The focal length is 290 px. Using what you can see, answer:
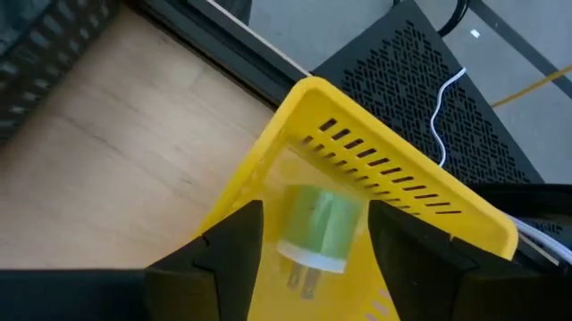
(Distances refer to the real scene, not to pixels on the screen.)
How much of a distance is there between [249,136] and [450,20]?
3.618 ft

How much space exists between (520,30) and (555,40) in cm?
19.7

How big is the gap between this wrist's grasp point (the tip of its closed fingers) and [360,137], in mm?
35

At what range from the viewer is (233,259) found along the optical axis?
0.226 feet

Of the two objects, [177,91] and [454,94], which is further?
[454,94]

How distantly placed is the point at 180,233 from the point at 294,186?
6.2cm

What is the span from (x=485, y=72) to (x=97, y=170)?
1.489 m

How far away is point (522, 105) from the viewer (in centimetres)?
126.6

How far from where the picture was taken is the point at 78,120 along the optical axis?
137 millimetres

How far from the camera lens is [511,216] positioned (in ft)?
0.752

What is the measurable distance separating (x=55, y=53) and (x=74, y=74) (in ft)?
0.071

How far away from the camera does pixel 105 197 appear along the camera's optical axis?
0.138 meters

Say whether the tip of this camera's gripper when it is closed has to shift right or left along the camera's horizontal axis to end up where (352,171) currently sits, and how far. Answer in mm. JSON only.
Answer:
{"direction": "right", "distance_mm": 23}

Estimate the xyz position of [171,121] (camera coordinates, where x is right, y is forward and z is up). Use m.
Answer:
(-0.059, 0.146, 0.020)

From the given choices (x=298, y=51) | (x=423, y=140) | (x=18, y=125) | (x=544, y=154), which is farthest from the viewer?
(x=544, y=154)

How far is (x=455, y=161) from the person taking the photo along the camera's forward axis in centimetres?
49.9

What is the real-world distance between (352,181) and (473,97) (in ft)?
1.583

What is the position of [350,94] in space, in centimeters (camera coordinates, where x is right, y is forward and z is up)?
(10.2, 46.2, 10.7)

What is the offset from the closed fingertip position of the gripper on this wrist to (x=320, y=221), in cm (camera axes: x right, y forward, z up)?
(0.4, 1.8, -0.8)

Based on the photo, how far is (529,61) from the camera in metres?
1.281

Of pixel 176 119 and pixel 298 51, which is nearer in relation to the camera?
pixel 176 119

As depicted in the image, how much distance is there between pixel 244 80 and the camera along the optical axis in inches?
5.61

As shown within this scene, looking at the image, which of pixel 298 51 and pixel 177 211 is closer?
pixel 177 211

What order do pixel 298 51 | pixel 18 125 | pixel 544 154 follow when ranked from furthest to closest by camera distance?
pixel 544 154
pixel 298 51
pixel 18 125

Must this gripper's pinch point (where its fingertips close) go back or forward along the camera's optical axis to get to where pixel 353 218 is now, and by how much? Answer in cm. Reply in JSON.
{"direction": "forward", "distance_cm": 2.5}

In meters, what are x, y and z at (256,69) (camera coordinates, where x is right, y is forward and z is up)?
(-0.015, 0.139, 0.045)

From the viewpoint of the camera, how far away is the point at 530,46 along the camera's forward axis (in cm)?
128.6
